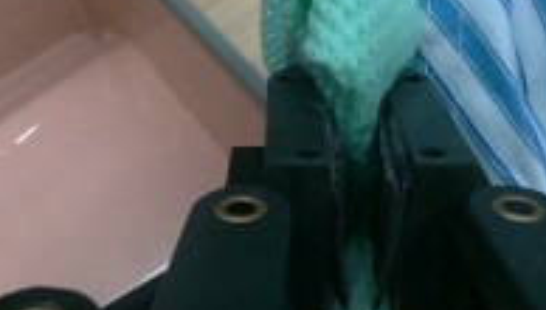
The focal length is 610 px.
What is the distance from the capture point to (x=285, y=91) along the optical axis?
3.86 inches

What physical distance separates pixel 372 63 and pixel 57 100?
229 millimetres

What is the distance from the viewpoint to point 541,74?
0.11 meters

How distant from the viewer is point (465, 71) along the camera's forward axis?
10.5cm

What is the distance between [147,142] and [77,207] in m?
0.04

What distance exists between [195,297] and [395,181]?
3.4cm

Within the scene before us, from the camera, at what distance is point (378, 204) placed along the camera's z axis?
9.2 cm

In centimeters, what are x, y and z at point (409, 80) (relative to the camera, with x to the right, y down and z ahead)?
(2.3, -1.3, 10.1)

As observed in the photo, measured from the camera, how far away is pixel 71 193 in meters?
0.27

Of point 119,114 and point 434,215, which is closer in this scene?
point 434,215

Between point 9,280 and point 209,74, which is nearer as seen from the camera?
point 209,74

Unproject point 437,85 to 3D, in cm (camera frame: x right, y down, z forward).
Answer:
(2.9, -1.2, 10.7)

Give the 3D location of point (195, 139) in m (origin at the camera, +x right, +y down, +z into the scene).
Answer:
(-0.034, -0.007, 0.274)

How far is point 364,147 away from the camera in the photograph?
0.314 ft

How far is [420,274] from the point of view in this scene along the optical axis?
0.08m

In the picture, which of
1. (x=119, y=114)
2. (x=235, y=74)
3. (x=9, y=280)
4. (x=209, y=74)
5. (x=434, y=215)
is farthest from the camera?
(x=119, y=114)

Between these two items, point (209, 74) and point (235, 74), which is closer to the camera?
point (235, 74)

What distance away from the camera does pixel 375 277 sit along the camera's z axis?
0.302 feet

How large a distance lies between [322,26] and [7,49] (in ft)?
0.77

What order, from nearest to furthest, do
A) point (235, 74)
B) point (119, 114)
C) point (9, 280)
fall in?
point (235, 74) < point (9, 280) < point (119, 114)

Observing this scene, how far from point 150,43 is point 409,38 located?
183 millimetres

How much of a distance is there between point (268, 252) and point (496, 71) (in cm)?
6.1

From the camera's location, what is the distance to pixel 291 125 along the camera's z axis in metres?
0.09
